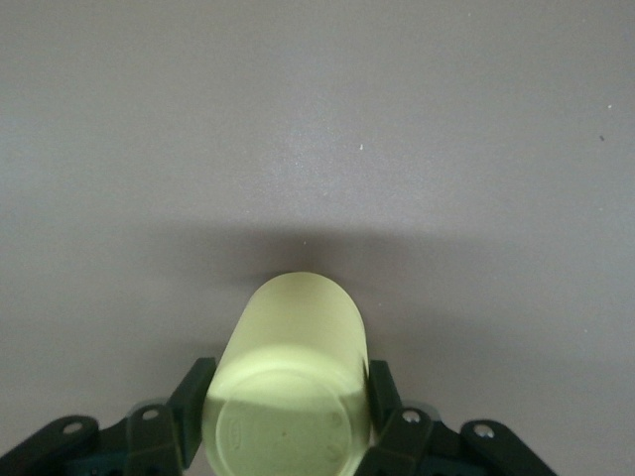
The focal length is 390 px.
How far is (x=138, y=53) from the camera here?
206 millimetres

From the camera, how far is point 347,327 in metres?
0.168

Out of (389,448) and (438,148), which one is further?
(438,148)

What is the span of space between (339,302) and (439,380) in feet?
0.248

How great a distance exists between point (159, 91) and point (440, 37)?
153 mm

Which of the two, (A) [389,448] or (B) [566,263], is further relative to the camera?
(B) [566,263]

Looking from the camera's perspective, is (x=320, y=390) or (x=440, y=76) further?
(x=440, y=76)

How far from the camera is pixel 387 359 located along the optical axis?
212mm

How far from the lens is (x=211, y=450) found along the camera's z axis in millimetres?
129

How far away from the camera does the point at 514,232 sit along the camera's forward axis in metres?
0.206

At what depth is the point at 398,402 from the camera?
0.123m

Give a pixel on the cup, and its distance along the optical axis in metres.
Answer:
(298, 336), 0.139 metres

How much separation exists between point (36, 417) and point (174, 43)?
0.225 meters

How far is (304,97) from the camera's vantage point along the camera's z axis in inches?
8.08

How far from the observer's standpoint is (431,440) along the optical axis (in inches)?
4.27

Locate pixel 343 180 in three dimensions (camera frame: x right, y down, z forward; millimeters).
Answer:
(13, -32, 207)

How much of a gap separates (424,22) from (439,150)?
0.068 m

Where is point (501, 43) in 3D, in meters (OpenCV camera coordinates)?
(0.096, -0.104, 0.202)
